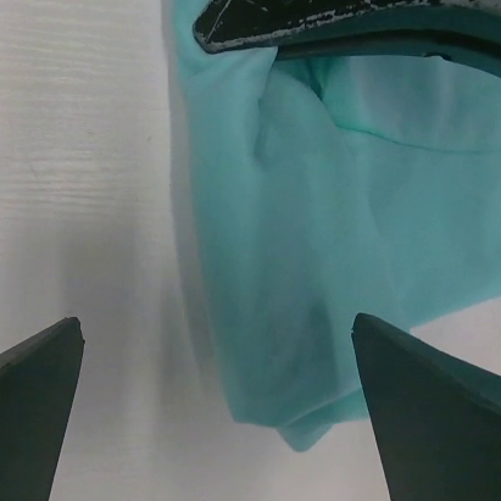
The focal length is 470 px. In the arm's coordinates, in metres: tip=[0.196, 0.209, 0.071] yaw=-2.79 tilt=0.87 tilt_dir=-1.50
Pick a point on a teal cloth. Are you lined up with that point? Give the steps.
Teal cloth: pixel (402, 189)
Spot straight below the gripper: (175, 301)
Gap right in the picture ≈ 0.109 m
Gap up in the picture ≈ 0.051 m
Picture right, in the arm's axes = (cos(yaw), sin(yaw)) = (cos(-2.79), sin(-2.79)) = (-0.939, -0.344)
Picture up, in the arm's axes = (-sin(yaw), cos(yaw)) = (0.344, -0.939)
Move = gap right × picture right + gap up × picture up = 0.109 × (-0.939, -0.344) + 0.051 × (0.344, -0.939) = (-0.085, -0.085) m
Target = tip + move = (0.196, 0.209) + (-0.085, -0.085) = (0.111, 0.124) m
Length of the move = √((-0.085)² + (-0.085)²) = 0.120 m
Lined up (within 0.02 m)? 0.120 ≥ 0.02, so no
